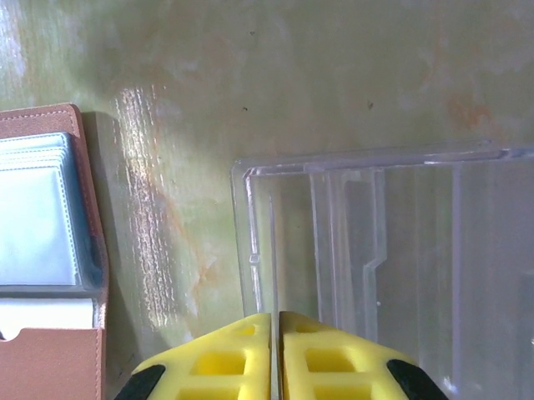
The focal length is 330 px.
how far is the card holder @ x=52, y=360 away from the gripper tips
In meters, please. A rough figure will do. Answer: 0.12
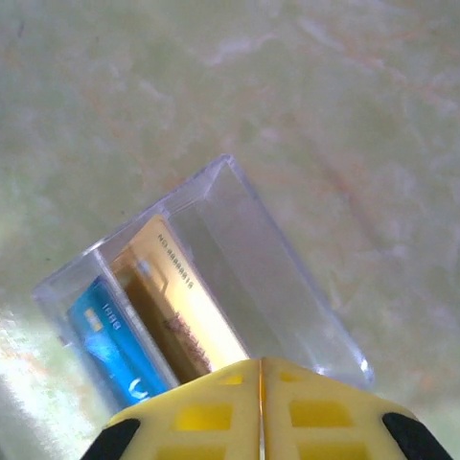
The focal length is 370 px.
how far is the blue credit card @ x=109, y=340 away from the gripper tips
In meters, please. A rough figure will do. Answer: 0.10
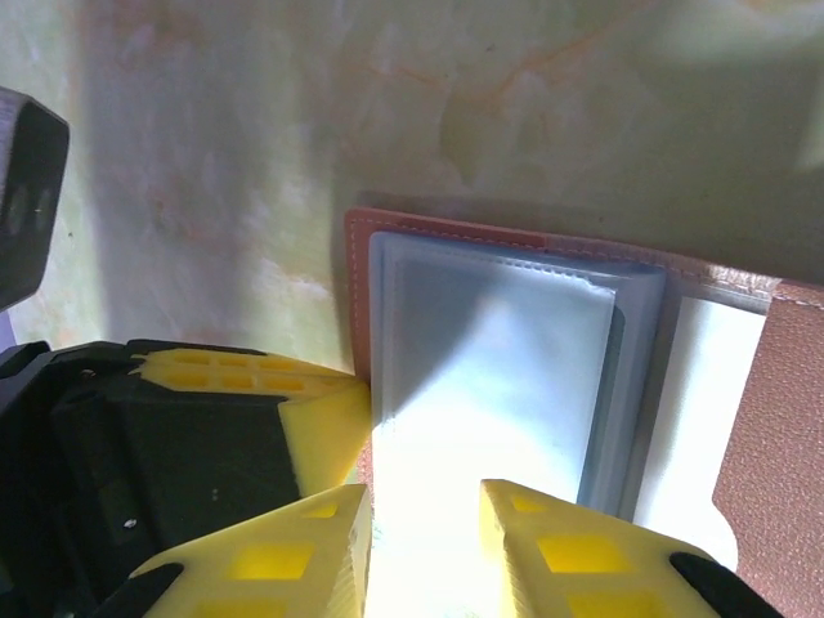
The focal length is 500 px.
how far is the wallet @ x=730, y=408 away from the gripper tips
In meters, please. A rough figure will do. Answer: 0.06
